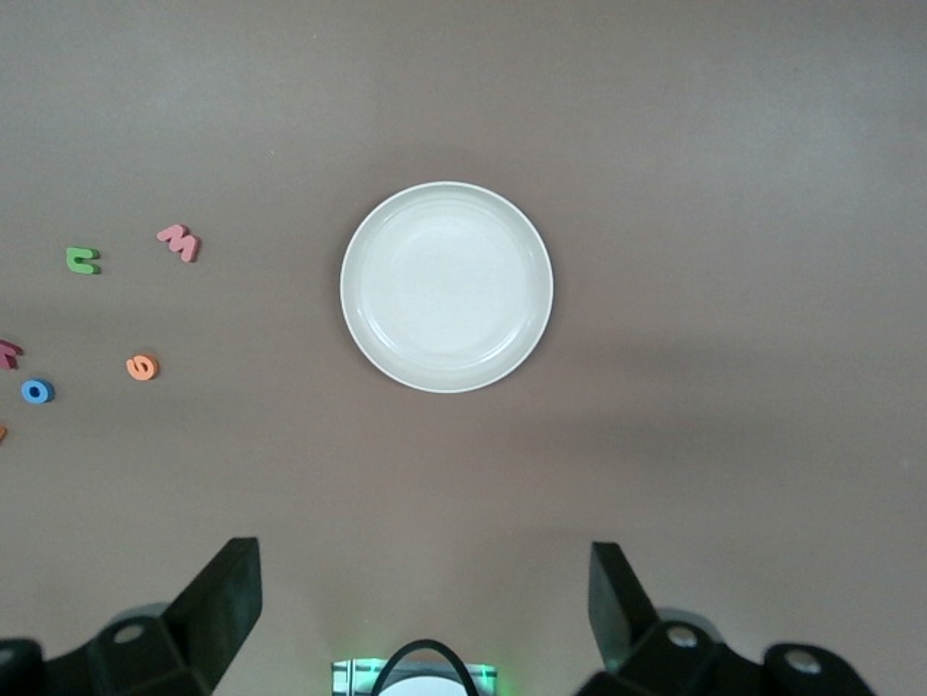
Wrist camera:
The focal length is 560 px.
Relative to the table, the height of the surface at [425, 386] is 0.02 metres.
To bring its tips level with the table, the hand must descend 0.40 metres.
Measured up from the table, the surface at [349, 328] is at 0.02 metres.
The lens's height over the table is 0.54 metres.
